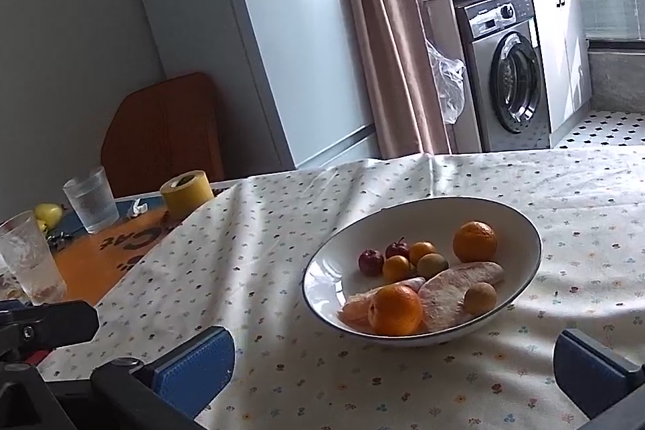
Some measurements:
Operator: Would shifting the yellow tape roll to the right, in the camera's view, reduce its clearance from the large orange at column 394, row 315?
a: no b: yes
Robot: b
Operator: A helper must lay a rope straight from the camera to one object. Which requires the shortest rope, the yellow tape roll or the smaller orange at column 397, row 270?
a: the smaller orange b: the yellow tape roll
Robot: a
Operator: If the arm picks up the yellow tape roll and sets it down on the smaller orange at column 397, row 270, is its sideways motion in the image rightward?
a: no b: yes
Robot: b
Operator: Would the lens need a shorter focus distance for the large orange at column 394, row 315 than for the yellow tape roll?
a: no b: yes
Robot: b
